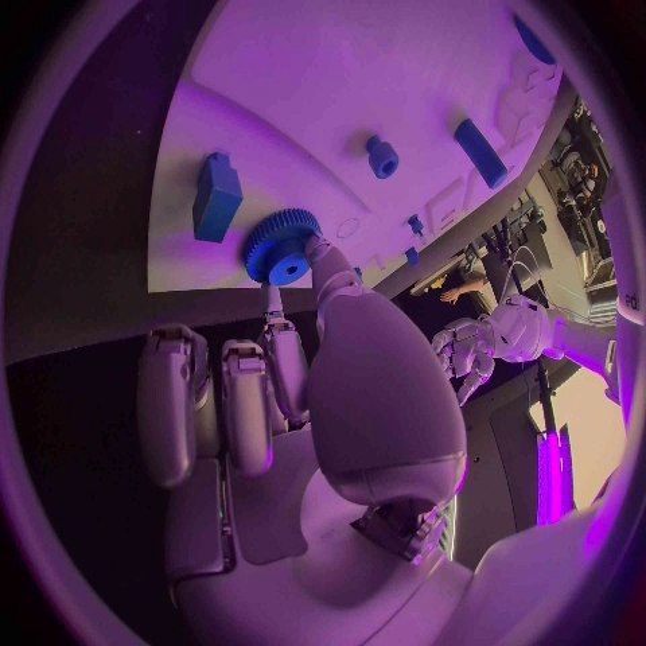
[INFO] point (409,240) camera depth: 243 millimeters.
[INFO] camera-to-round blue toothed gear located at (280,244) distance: 111 millimeters.
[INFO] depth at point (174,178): 54 millimeters.
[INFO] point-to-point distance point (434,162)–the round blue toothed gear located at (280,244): 126 millimeters.
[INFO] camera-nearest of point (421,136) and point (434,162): Point (421,136).
